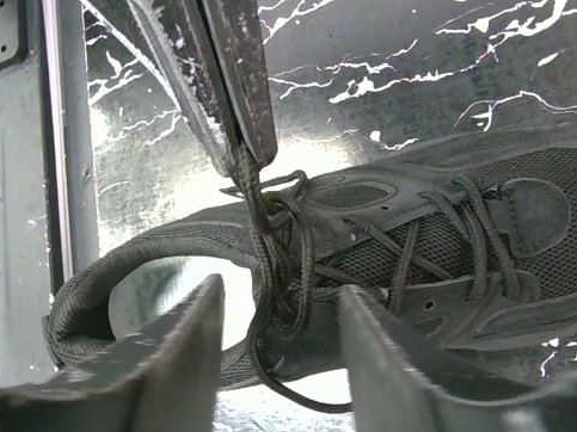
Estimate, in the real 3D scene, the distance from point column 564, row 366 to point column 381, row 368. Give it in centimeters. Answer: As the crow flies, point column 564, row 366 to point column 381, row 368 is 18.5 centimeters.
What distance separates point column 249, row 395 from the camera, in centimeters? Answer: Point column 249, row 395 lies at roughly 26.8 centimeters from the camera.
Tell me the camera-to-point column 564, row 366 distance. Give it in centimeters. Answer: Seen from the camera, point column 564, row 366 lies at a depth of 22.1 centimeters.
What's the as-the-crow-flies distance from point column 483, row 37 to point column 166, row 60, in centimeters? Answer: The vector from point column 483, row 37 to point column 166, row 60 has a length of 22.4 centimeters.
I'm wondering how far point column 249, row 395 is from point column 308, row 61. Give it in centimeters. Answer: The straight-line distance between point column 308, row 61 and point column 249, row 395 is 20.4 centimeters.
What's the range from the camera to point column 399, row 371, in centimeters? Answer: The depth of point column 399, row 371 is 7.8 centimeters.
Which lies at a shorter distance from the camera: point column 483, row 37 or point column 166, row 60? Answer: Between point column 166, row 60 and point column 483, row 37, the nearer to the camera turns out to be point column 166, row 60.
